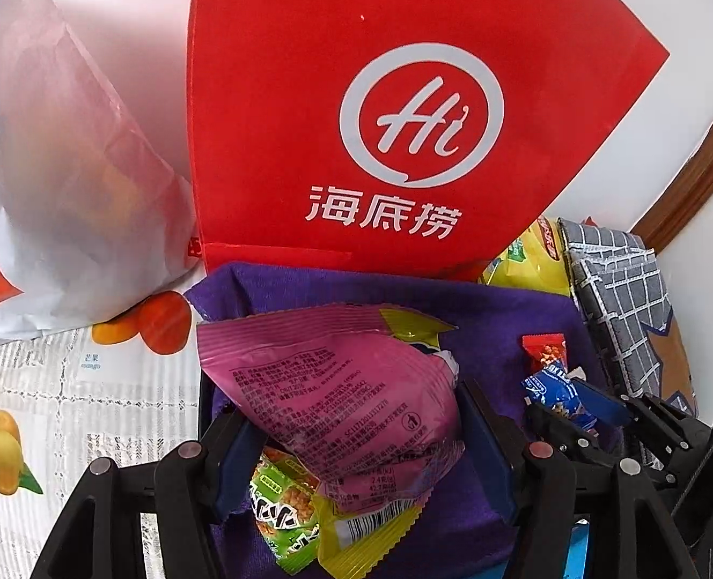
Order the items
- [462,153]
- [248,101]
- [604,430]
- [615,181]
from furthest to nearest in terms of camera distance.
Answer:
[615,181], [604,430], [462,153], [248,101]

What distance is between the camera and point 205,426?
14.6cm

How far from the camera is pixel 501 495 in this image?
6.6cm

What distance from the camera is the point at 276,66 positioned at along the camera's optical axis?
111 millimetres

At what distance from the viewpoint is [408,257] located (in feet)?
0.750

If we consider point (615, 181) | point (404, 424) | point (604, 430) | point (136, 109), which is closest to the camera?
point (404, 424)

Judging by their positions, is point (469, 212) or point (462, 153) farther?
point (469, 212)

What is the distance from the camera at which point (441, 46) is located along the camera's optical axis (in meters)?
0.108

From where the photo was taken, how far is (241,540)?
5.00 inches

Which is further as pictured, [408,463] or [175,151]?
[175,151]

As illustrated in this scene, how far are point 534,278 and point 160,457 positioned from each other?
0.344m

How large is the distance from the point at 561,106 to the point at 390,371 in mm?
159

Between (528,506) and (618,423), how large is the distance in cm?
17.2

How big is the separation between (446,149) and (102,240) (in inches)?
7.56

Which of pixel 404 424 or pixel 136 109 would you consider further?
pixel 136 109

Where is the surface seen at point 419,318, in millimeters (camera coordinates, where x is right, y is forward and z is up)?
(26, 133, -12)

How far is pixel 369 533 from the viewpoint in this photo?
10.6 centimetres

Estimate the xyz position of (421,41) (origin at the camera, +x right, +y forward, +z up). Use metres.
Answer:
(0.026, 0.107, 0.104)

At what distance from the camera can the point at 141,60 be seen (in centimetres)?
16.2

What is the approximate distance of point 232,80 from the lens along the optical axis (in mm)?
111

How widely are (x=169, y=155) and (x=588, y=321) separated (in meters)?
0.438

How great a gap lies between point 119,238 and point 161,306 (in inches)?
2.86

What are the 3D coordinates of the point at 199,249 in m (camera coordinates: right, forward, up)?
(-0.125, 0.241, 0.032)
